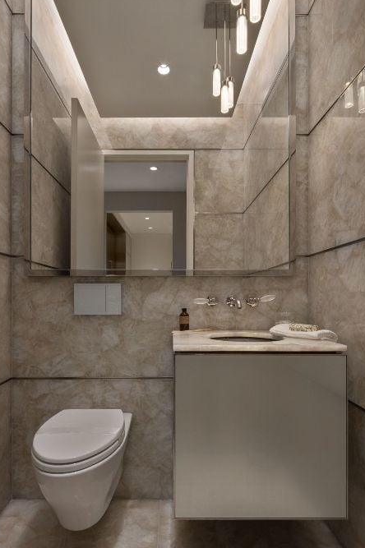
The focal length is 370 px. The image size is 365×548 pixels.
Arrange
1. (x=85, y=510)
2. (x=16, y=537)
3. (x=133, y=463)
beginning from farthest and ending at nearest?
(x=133, y=463), (x=16, y=537), (x=85, y=510)

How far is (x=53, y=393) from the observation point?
5.67ft

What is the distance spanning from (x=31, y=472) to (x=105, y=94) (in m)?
1.77

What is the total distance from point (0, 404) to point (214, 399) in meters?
0.98

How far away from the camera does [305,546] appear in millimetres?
1427

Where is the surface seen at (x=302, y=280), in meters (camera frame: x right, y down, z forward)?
(0.56, 0.03, 1.76)

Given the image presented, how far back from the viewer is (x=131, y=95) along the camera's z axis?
1.70 metres

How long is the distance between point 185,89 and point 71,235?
0.85m

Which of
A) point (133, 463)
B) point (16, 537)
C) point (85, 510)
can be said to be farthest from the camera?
point (133, 463)

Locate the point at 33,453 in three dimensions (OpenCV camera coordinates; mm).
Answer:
(-488, 586, 1220)

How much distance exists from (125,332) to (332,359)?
3.01ft

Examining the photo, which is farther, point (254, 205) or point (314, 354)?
point (254, 205)

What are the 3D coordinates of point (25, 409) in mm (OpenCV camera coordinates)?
(-727, 626, 1722)

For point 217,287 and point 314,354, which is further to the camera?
point 217,287

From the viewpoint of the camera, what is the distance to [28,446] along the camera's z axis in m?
1.72

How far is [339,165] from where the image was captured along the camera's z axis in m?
1.43

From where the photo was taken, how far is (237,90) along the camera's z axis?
172 cm

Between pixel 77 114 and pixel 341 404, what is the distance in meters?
1.61

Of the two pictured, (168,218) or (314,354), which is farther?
(168,218)

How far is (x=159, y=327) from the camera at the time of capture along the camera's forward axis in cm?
175

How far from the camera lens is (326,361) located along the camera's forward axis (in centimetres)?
122

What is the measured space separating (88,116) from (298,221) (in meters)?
1.08

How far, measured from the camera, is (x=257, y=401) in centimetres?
122
